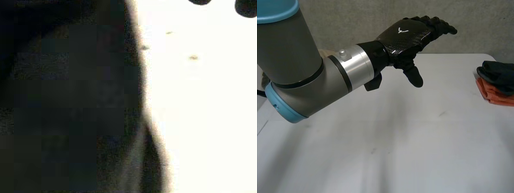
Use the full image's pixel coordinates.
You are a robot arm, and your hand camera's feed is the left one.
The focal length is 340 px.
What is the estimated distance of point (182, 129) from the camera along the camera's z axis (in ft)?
1.754

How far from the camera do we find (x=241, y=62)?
0.534m

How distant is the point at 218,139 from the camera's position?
1.766 ft

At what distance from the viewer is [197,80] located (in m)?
0.531

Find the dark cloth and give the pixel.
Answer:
(10,138)

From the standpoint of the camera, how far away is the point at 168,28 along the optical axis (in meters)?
0.525

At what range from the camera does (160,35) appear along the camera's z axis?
525mm
